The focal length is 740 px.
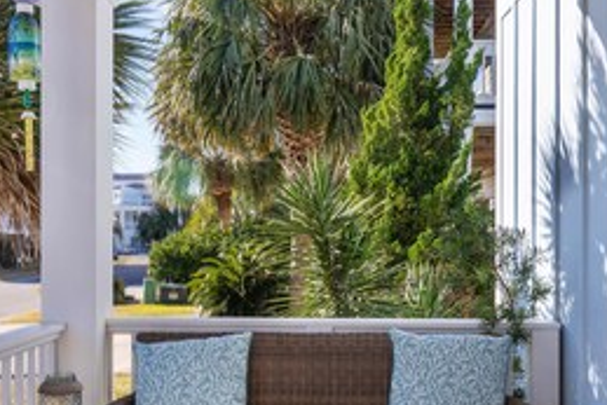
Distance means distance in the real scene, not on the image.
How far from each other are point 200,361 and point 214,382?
108 millimetres

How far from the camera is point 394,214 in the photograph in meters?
6.79

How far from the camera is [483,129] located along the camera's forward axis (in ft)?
30.4

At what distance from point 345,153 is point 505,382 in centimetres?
619

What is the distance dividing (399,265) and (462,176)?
223cm

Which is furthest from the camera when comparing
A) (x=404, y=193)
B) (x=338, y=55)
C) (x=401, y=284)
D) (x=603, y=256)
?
(x=338, y=55)

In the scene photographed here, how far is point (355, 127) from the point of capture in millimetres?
9128

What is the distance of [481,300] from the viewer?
375 centimetres

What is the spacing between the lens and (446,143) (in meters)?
7.09

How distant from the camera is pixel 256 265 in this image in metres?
5.52

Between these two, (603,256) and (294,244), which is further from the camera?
(294,244)

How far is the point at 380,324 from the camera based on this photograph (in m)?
3.62

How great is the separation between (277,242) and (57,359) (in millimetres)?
2130

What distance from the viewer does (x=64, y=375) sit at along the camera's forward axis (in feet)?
9.85

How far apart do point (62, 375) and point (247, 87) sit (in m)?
6.32

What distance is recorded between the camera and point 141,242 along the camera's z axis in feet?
62.3

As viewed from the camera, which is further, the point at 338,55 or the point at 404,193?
the point at 338,55

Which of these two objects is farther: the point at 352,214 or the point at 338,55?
the point at 338,55

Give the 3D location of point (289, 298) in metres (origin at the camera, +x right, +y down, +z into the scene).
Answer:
(-0.10, 0.70, 5.32)

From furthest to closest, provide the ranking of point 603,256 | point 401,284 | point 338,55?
point 338,55, point 401,284, point 603,256

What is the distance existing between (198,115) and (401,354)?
6.51 meters

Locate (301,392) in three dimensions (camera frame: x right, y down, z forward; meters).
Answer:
(-0.01, 0.84, 3.22)

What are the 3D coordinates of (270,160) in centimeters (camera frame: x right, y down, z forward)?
(-42, -53, 977)
